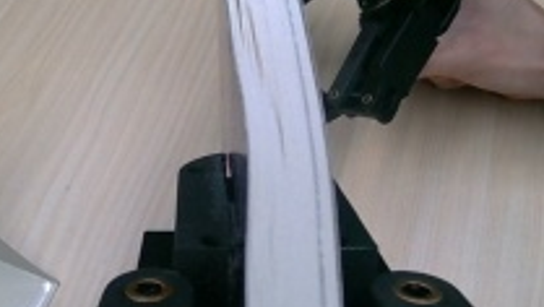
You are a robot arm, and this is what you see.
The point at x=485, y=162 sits 0.37 m from the camera.
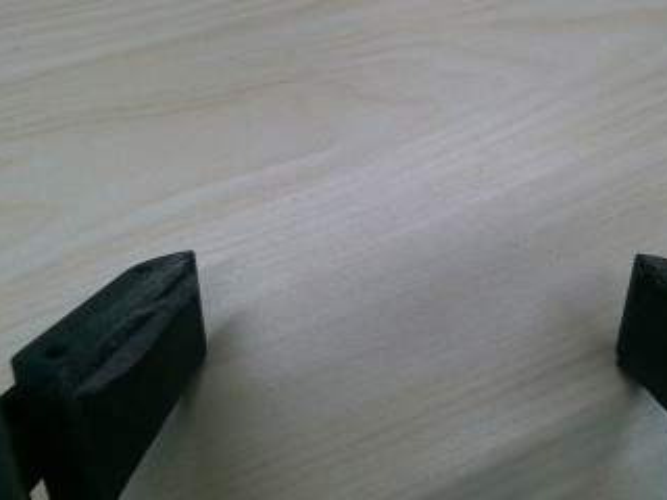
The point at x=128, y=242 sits 0.12 m from the camera.
